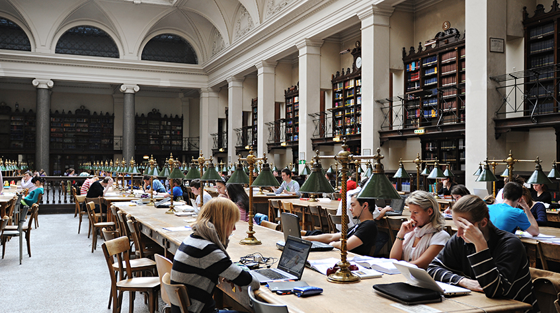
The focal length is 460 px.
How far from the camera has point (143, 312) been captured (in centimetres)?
424

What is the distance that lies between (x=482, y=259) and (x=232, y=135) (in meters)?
17.2

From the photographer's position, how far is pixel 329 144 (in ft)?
45.9

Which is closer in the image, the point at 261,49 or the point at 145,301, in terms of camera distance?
the point at 145,301

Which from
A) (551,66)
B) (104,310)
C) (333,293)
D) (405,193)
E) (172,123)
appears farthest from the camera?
(172,123)

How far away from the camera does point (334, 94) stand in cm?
1420

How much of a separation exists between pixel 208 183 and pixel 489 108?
7.53 meters

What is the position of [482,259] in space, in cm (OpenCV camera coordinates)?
(98, 50, 222)

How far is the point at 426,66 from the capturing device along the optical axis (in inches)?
423

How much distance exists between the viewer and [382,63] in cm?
1081

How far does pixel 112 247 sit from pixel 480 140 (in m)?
6.67

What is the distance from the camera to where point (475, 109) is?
817 centimetres

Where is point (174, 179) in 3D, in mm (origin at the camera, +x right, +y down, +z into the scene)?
(-2100, 466, 9070)

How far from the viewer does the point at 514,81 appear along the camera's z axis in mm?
8469

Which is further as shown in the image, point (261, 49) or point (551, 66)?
point (261, 49)

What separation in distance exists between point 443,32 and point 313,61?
162 inches

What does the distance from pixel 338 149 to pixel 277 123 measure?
2836mm

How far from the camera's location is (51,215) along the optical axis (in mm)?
12031

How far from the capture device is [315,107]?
1351 cm

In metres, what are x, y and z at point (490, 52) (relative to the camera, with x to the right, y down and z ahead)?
(3.71, -1.84, 8.05)

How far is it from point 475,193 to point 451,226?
7.22ft

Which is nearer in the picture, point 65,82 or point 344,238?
point 344,238

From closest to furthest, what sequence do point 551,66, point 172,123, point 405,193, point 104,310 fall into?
point 104,310 → point 551,66 → point 405,193 → point 172,123
